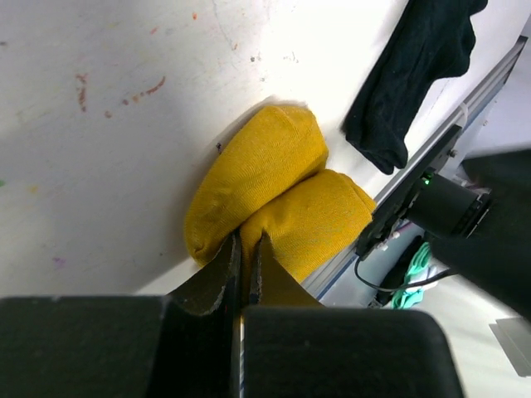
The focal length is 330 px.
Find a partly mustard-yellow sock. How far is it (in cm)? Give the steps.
Position in the image: (279, 149)
Endpoints: (184, 227), (315, 120)
Span in the image = sqrt((315 - 184)^2 + (227 - 120)^2) = 169 px
Physical span ≈ 7.1 cm
Depth = focal length * physical span / span in the image = 330 * 7.1 / 169 = 13.9 cm
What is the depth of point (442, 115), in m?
0.34
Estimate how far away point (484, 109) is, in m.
0.49
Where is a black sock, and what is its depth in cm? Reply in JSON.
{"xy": [428, 49], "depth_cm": 18.8}
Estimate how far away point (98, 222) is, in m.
0.10
